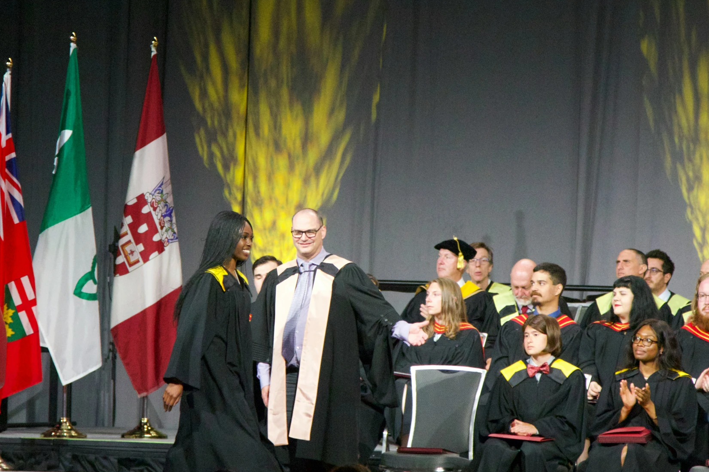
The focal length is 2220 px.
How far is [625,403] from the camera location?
1131cm

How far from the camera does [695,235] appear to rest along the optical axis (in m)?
17.6

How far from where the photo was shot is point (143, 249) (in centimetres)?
1482

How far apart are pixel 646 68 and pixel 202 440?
8529 millimetres

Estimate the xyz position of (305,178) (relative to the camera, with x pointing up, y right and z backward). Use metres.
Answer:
(0.48, -0.41, -18.37)

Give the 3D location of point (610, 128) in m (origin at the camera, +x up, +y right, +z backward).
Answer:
(0.86, 2.05, -17.79)

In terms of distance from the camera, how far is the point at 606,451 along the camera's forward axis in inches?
435

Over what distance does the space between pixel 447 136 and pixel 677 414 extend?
7.24 m

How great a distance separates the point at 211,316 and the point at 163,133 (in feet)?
17.0

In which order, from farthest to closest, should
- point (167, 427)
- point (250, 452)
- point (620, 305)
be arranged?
point (167, 427) > point (620, 305) > point (250, 452)

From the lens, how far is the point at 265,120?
1834 cm

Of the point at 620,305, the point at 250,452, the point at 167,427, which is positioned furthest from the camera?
the point at 167,427

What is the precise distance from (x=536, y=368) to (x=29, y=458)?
12.0ft

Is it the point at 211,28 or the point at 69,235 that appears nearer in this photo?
the point at 69,235

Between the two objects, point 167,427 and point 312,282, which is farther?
point 167,427

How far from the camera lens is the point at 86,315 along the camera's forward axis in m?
14.6

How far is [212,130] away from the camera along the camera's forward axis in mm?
18306

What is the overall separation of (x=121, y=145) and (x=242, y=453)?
7.81 metres

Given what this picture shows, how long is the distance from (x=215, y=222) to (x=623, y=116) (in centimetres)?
791

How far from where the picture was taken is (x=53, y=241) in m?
14.6

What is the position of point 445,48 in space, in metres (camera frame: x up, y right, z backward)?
(1.55, 0.75, -18.30)

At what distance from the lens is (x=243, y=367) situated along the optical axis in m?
10.6
